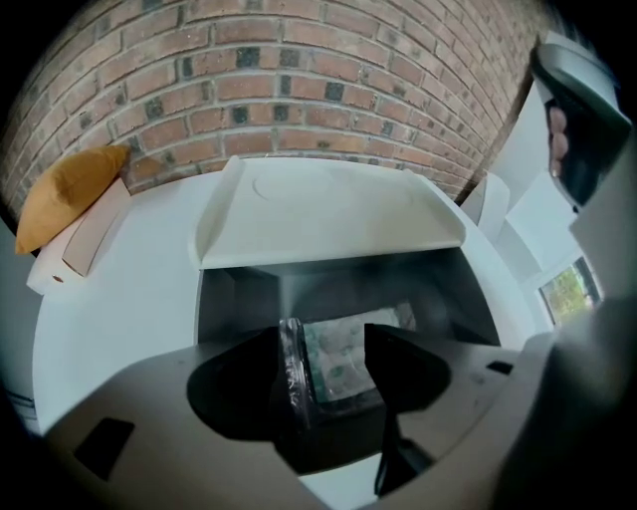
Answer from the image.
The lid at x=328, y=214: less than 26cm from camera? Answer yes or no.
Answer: Yes
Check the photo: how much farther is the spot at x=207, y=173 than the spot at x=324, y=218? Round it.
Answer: 16cm
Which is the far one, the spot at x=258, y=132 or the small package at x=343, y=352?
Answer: The spot at x=258, y=132
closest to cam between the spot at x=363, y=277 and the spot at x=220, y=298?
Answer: The spot at x=220, y=298
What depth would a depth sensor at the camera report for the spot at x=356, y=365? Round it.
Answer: 11cm
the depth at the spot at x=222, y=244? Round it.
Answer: 9cm
